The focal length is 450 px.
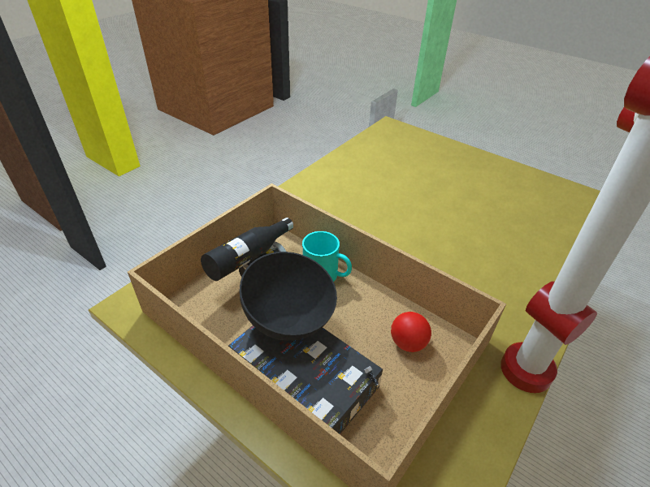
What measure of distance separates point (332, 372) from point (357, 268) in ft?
1.05

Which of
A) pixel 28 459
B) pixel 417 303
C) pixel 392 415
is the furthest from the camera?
pixel 28 459

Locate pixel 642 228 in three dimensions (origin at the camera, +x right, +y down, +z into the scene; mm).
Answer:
(1633, -77, 2301)

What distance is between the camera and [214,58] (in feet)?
8.68

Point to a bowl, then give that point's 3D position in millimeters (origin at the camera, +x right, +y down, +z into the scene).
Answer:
(287, 295), at (-74, 103, 878)

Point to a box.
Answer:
[314,372]

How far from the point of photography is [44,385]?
1562 mm

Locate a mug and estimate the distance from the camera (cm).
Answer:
[324, 247], 103.0 cm

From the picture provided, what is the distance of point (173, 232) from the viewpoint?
7.166ft

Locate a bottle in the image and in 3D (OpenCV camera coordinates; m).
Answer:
[242,249], at (-0.168, 0.012, 0.913)

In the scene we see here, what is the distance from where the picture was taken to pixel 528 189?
1320 millimetres

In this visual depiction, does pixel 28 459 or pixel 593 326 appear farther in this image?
pixel 593 326

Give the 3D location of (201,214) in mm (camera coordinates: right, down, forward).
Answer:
(-636, -148, 2293)

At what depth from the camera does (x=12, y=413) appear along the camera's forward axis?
4.865 feet

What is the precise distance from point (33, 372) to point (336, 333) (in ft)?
4.25

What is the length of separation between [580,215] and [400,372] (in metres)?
0.75

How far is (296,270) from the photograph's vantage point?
0.88 m

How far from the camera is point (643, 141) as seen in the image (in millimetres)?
505

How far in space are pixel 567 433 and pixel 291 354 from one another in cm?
118.1

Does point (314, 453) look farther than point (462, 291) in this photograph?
No

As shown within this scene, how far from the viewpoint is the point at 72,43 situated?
2.05 metres
